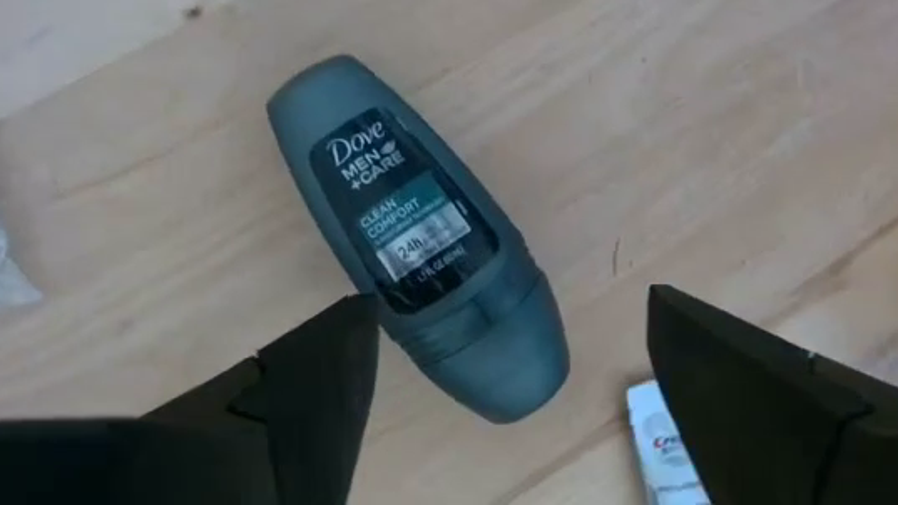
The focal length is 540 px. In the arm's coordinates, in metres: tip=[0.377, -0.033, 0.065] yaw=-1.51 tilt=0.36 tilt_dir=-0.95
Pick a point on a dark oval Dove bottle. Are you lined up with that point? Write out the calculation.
Dark oval Dove bottle: pixel (427, 243)
Where the gripper would land: (466, 268)
Error right in the image ≈ -0.009 m
Error up in the image ≈ 0.006 m
Image right, in the arm's axes = (cos(yaw), sin(yaw)) = (cos(-1.51), sin(-1.51)) = (0.061, -0.998)
Image up, in the arm's axes = (-sin(yaw), cos(yaw)) = (0.998, 0.061)
Move = error right × image right + error up × image up = -0.009 × (0.061, -0.998) + 0.006 × (0.998, 0.061) = (0.005, 0.009) m
New position = tip + move = (0.377, -0.033) + (0.005, 0.009) = (0.382, -0.024) m
Distance to move = √(0.005² + 0.009²) = 0.010 m
Lined up (within 0.02 m)? 0.010 < 0.02, so yes
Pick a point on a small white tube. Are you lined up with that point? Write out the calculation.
Small white tube: pixel (673, 480)
Where the gripper would land: (466, 268)
Error right in the image ≈ 0.085 m
Error up in the image ≈ -0.093 m
Image right, in the arm's axes = (cos(yaw), sin(yaw)) = (cos(-1.51), sin(-1.51)) = (0.061, -0.998)
Image up, in the arm's axes = (-sin(yaw), cos(yaw)) = (0.998, 0.061)
Move = error right × image right + error up × image up = 0.085 × (0.061, -0.998) + (-0.093) × (0.998, 0.061) = (-0.088, -0.091) m
New position = tip + move = (0.377, -0.033) + (-0.088, -0.091) = (0.289, -0.124) m
Distance to move = √((-0.088)² + (-0.091)²) = 0.127 m
Lined up (within 0.02 m)? 0.127 ≥ 0.02, so no
